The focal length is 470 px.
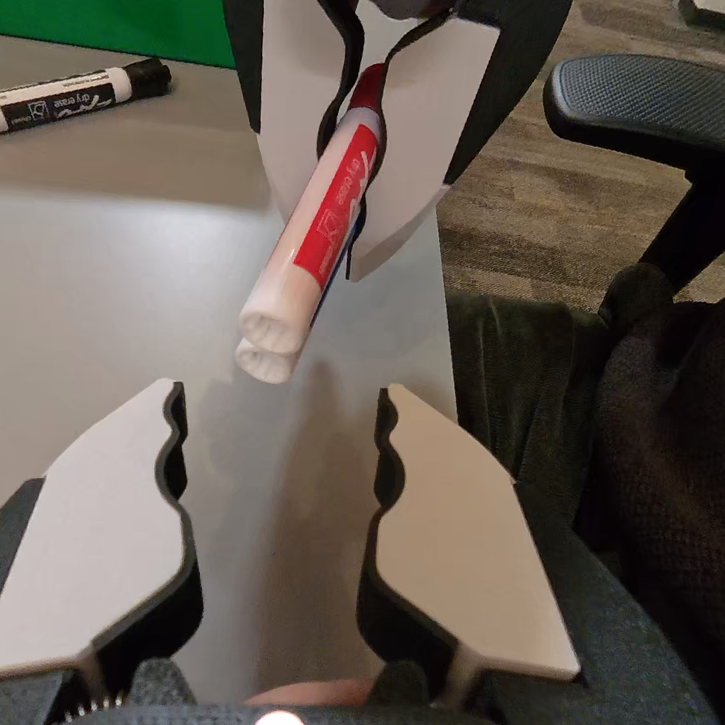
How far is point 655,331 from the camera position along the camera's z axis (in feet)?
1.16

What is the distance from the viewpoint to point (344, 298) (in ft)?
0.86

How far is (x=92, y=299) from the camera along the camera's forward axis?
8.56 inches

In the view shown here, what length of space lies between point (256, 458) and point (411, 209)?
0.12 m

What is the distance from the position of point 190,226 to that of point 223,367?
0.300 feet

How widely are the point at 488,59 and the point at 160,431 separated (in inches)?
5.19

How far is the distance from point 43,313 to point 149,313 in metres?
0.05

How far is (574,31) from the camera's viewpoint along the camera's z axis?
2.34 metres

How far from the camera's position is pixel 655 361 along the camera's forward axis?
1.115 ft

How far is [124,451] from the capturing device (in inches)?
3.57

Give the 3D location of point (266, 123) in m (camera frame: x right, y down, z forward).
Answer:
(-0.034, -0.079, 0.166)

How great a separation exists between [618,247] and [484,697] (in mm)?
1758

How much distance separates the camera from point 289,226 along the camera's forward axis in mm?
140

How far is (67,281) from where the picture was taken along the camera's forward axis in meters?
0.22

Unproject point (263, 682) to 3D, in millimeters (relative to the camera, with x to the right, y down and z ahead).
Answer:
(-36, 116, 154)

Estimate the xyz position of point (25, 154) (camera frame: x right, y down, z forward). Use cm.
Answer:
(-19.0, -11.6, 25.4)

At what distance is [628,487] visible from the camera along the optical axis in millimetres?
251
